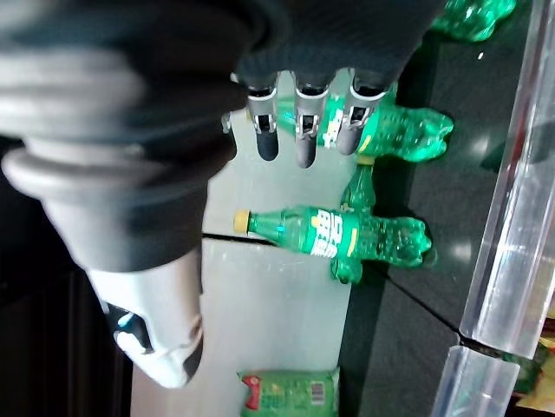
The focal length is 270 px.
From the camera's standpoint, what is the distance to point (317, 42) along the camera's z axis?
0.07m

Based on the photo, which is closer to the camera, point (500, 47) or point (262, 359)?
point (500, 47)

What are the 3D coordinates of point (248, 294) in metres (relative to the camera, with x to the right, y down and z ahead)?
(-0.031, 0.141, 0.534)

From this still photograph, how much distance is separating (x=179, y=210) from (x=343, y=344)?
0.55m

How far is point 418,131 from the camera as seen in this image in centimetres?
31.6

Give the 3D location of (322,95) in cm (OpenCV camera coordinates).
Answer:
(2.9, -6.3, 13.8)

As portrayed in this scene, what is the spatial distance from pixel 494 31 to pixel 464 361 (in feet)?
1.03

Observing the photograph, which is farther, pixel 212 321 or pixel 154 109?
pixel 212 321

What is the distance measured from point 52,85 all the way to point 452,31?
399 millimetres

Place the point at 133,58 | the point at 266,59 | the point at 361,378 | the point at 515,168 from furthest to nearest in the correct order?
the point at 361,378 → the point at 515,168 → the point at 266,59 → the point at 133,58

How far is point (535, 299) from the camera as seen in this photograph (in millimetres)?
225

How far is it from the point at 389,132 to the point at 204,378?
544 mm

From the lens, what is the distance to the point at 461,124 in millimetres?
293

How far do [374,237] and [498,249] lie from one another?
0.369ft

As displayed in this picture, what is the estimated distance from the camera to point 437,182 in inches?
12.60

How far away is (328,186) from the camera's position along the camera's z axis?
51.6 cm

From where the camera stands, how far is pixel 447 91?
0.32 m

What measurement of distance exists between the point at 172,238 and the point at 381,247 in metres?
0.31

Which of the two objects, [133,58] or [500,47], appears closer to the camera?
[133,58]

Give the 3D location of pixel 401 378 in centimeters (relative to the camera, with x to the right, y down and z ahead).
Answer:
(17.2, 19.5, 34.3)

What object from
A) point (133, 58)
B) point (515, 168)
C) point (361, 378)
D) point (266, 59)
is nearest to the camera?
point (133, 58)

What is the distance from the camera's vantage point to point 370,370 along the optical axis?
0.42 metres

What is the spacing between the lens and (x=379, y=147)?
0.34 metres
